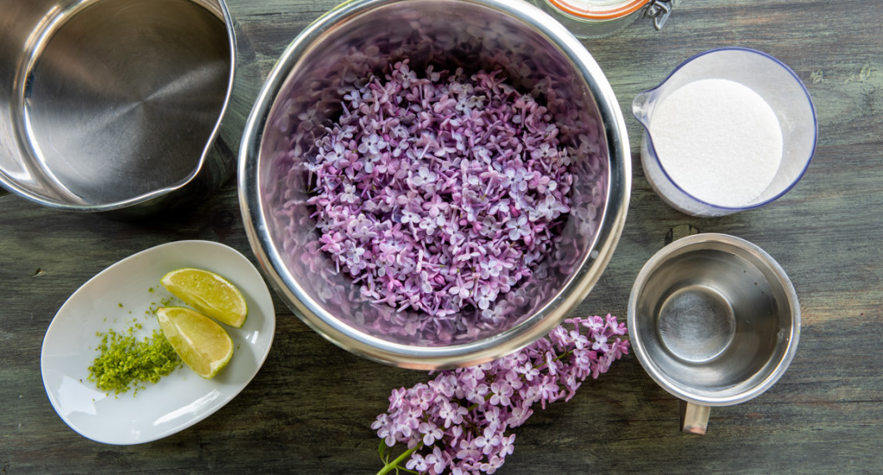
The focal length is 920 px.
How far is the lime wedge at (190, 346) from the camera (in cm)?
56.8
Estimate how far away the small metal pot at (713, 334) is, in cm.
56.9
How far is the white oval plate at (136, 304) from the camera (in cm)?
58.1
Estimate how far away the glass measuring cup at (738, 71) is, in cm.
56.6
